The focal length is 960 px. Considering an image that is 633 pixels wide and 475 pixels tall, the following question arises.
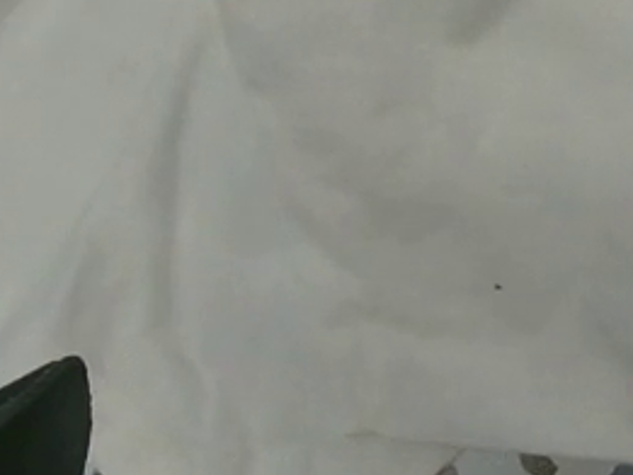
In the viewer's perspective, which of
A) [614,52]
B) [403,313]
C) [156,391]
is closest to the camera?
[614,52]

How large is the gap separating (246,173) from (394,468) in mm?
97

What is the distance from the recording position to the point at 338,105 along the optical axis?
272 mm

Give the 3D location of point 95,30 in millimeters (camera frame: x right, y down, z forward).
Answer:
(-65, -61, 289)

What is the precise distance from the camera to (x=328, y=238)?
0.904 ft

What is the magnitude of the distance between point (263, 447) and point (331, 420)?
2.3 centimetres

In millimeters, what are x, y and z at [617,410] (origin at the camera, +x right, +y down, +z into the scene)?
(84, 48, 259)

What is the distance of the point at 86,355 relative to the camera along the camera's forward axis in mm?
300

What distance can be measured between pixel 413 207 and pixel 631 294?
0.212ft

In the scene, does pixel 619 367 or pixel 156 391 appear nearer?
pixel 619 367

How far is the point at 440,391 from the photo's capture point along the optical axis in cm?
27.2

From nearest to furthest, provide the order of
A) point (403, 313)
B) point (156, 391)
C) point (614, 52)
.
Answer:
point (614, 52) → point (403, 313) → point (156, 391)

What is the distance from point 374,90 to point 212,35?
0.05 m

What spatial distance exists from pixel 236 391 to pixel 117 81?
9.9cm

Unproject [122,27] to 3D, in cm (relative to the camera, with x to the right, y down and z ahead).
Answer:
(-5.7, -6.1, 28.6)

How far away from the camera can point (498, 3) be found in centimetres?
25.7

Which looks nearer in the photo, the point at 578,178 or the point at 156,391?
the point at 578,178

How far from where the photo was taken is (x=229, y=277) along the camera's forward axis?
0.28m

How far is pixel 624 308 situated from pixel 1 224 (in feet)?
0.62

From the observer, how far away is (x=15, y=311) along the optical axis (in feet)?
1.00

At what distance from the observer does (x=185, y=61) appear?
0.926 feet

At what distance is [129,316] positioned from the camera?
0.967ft

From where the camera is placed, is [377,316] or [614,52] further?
[377,316]
